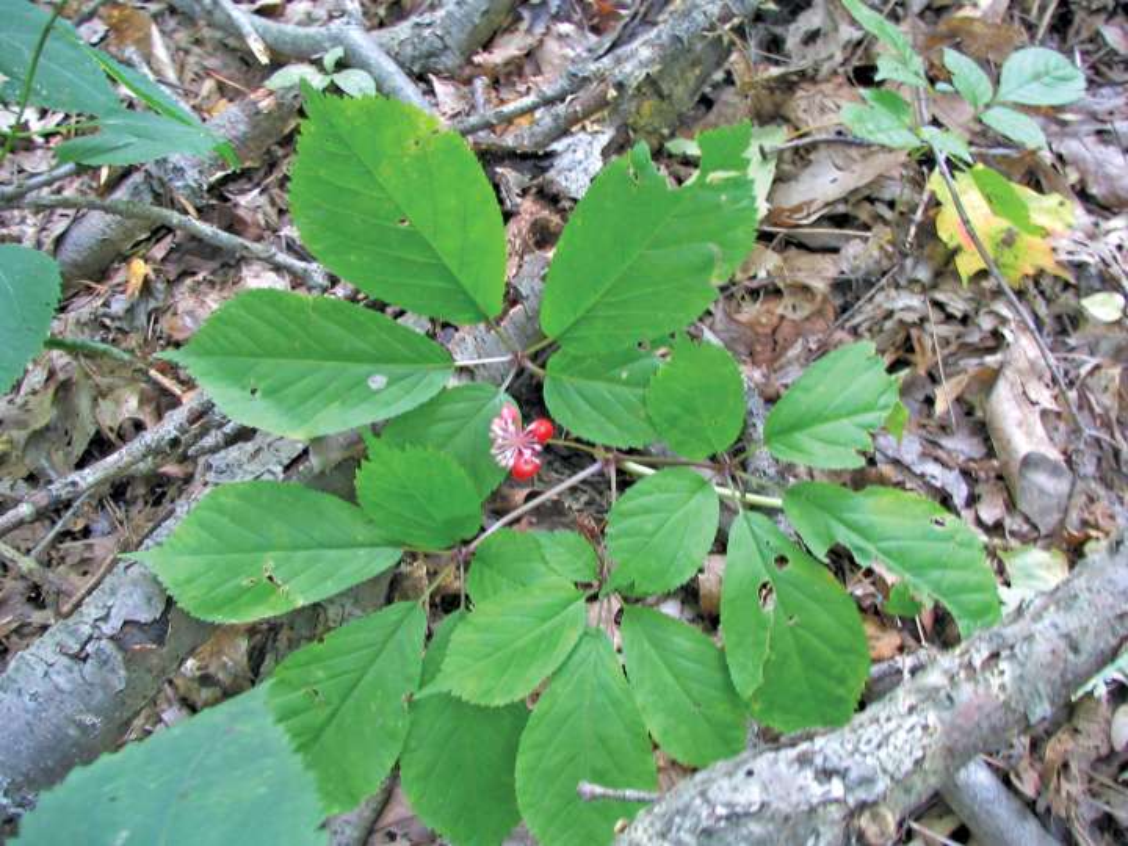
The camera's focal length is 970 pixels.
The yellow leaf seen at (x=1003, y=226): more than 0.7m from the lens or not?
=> no
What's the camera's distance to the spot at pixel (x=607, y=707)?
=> 34.3cm
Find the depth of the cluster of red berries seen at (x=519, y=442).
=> 38.0cm
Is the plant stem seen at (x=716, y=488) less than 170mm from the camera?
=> no
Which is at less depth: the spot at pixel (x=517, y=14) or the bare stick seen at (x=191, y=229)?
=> the bare stick seen at (x=191, y=229)
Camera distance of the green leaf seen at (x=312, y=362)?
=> 36.0cm
